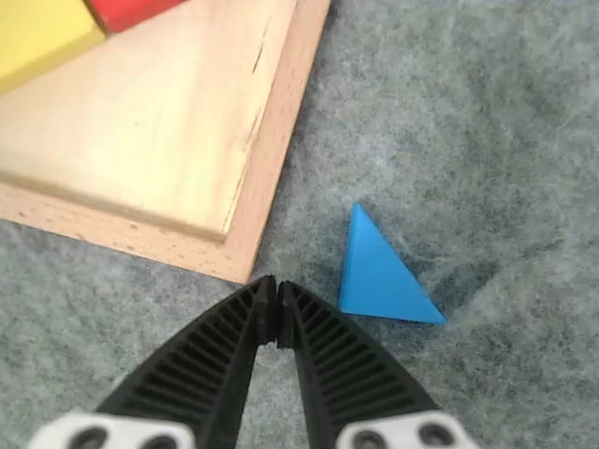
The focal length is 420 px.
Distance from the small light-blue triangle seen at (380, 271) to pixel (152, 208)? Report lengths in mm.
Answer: 73 millimeters.
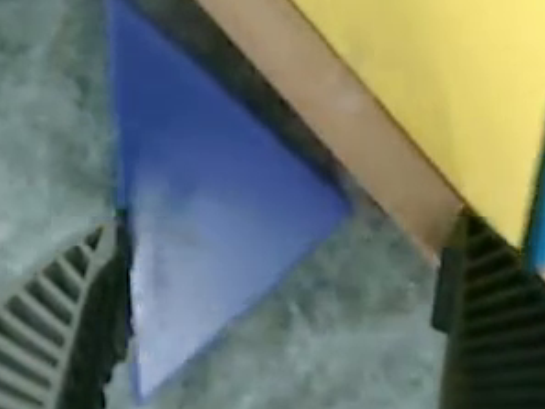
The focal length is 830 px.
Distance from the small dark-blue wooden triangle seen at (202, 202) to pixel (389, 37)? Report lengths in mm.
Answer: 35 millimeters.
